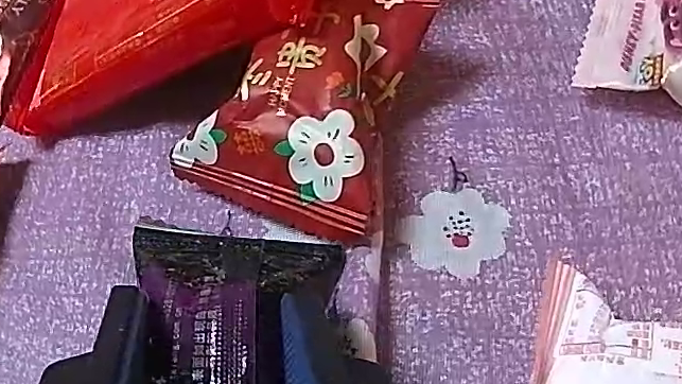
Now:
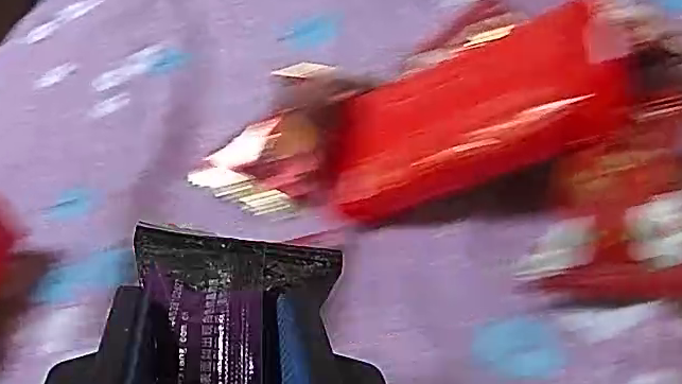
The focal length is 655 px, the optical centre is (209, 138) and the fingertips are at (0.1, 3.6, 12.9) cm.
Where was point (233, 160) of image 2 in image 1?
out of view
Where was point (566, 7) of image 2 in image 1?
out of view
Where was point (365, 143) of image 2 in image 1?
[55, 42]
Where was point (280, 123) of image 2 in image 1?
out of view
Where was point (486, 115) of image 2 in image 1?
[169, 2]
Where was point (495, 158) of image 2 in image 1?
[170, 51]
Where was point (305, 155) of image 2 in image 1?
[2, 60]
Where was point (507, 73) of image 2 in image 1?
out of view
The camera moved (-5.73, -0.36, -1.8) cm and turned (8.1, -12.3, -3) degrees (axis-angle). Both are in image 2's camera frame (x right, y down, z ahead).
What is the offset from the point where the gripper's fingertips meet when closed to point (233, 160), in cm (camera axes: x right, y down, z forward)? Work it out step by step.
Match in image 1: out of view, so can't triangulate
Depth by eye ≈ 25.4 cm
Right of the camera = (x - centre x) × depth / focal length = (233 - 209) × 25.4 / 655 = 0.9 cm
Down from the camera = (y - centre y) × depth / focal length = (160 - 138) × 25.4 / 655 = 0.9 cm
Offset = (right, down, depth) - fingertips = (0.9, 0.9, 25.4) - (0.1, 3.6, 12.9) = (0.8, -2.7, 12.5) cm
Between the fingers? no
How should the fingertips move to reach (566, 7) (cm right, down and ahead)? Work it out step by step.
Match in image 1: out of view, so can't triangulate
Depth by eye ≈ 18.3 cm
Right of the camera ≈ 11.4 cm
Down from the camera ≈ -4.2 cm
Offset = (right, down, depth) - fingertips = (11.4, -4.2, 18.3) - (0.1, 3.6, 12.9) = (11.3, -7.8, 5.4) cm
Between the fingers? no
